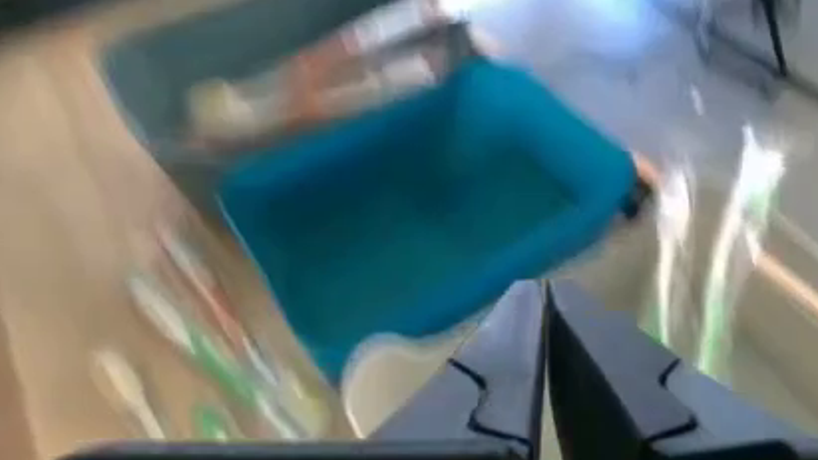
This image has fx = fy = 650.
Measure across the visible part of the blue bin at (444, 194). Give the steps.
Actual span: about 19.4 cm
Edge pixels: (269, 282), (591, 129)
Span in pixels = sqrt((591 - 269)^2 + (282 - 129)^2) = 357 px
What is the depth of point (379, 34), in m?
0.401
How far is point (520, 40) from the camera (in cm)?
195.3
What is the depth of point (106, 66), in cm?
37.1
